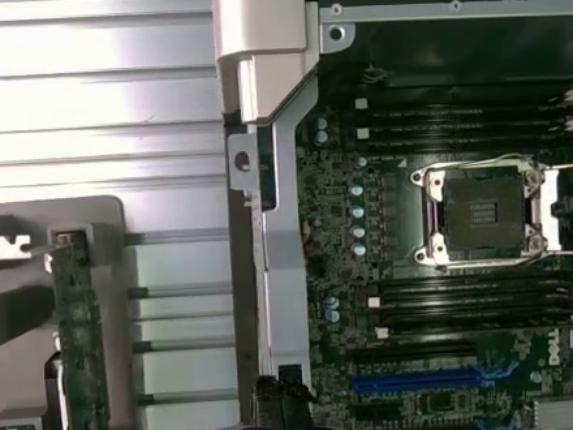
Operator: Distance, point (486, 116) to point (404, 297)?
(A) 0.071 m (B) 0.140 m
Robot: (B) 0.140 m
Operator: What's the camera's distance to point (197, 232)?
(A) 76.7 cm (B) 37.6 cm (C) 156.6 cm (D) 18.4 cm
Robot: (B) 37.6 cm
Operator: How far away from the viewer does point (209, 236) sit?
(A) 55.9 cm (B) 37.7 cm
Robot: (B) 37.7 cm
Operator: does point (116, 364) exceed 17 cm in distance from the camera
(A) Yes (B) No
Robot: (A) Yes
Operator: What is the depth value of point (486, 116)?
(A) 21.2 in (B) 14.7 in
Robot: (B) 14.7 in
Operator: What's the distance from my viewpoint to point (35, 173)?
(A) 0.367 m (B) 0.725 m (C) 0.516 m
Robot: (A) 0.367 m
